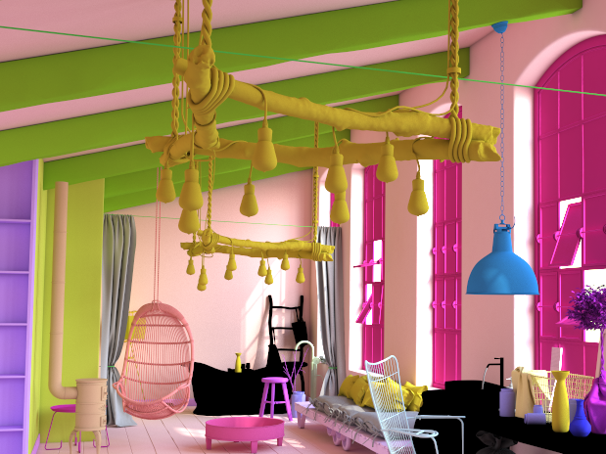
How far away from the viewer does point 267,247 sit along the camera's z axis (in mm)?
9318

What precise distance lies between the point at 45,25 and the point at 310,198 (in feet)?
31.5

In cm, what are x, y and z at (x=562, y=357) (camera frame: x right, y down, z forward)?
(210, 106, 691)

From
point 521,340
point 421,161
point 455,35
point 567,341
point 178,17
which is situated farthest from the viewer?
point 421,161

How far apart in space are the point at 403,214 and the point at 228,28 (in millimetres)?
4732

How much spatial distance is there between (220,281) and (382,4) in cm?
846

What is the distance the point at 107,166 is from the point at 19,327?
2.10 meters

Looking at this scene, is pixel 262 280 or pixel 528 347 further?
pixel 262 280

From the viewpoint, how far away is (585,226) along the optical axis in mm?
6640

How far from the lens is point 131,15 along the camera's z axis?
5082 mm

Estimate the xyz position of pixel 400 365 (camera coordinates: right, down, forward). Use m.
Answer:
(1.13, 1.60, 9.95)

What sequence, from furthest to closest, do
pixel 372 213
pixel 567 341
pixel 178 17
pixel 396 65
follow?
pixel 372 213
pixel 396 65
pixel 567 341
pixel 178 17

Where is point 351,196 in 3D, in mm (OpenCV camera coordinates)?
(691, -433, 12207)

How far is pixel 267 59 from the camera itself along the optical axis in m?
5.81

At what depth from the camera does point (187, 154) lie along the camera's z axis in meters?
4.79

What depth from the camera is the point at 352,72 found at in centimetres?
810

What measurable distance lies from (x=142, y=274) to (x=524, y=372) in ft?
27.9

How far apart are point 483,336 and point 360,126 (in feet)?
14.8

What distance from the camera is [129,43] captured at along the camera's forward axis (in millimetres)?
5610

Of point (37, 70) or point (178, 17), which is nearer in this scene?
point (178, 17)

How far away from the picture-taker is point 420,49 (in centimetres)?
798

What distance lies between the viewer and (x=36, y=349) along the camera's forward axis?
9123mm

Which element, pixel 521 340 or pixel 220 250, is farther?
pixel 220 250
